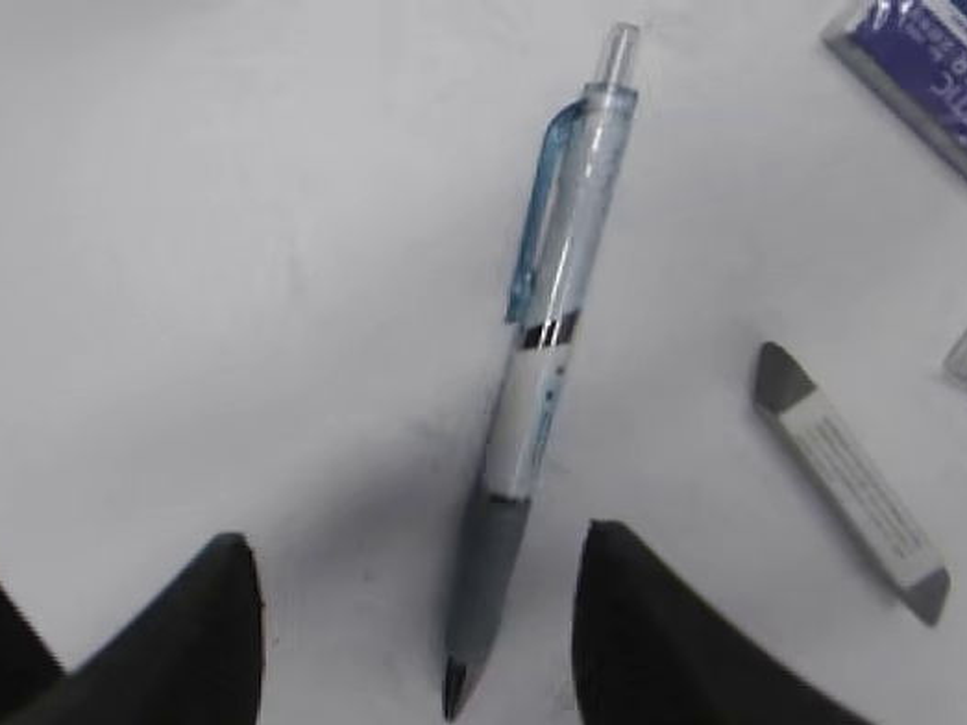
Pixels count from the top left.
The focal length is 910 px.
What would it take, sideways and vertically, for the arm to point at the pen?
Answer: 24 millimeters right and 10 millimeters up should do it.
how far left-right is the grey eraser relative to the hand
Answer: Probably 86 millimeters right.
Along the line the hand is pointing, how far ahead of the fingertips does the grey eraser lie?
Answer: Approximately 57 millimeters.
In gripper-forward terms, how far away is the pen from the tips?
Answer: About 61 millimeters along the axis.
